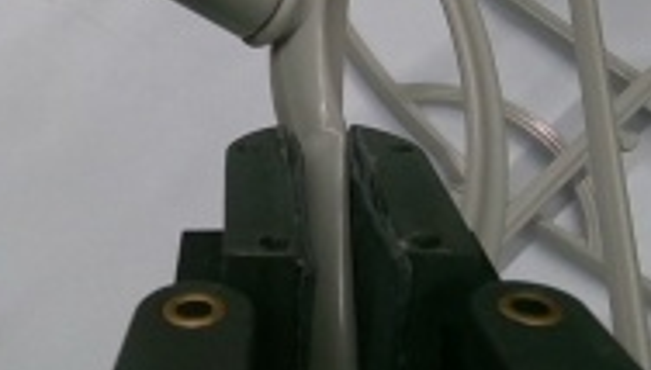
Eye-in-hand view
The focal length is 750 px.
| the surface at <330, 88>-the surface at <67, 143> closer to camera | The surface at <330, 88> |
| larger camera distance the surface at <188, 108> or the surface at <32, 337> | The surface at <188, 108> |
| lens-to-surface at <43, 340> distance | 30.7 cm |
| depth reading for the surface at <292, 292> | 7.5 cm |
